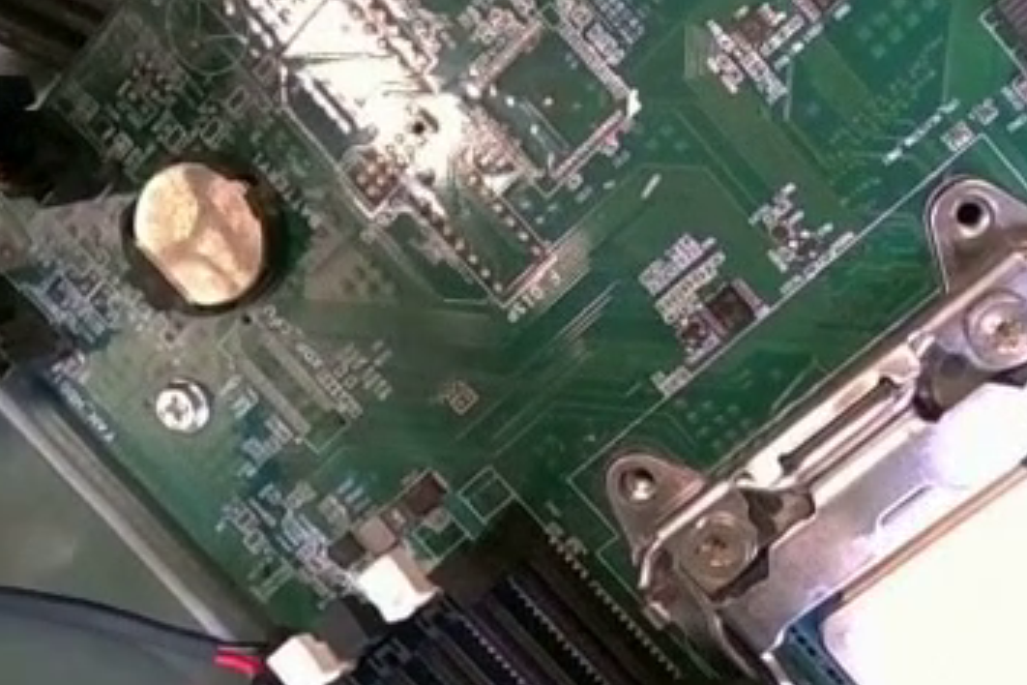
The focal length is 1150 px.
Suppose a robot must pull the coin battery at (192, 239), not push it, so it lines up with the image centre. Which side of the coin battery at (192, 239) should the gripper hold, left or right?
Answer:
right
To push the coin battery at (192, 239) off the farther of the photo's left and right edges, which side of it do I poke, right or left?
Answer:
left
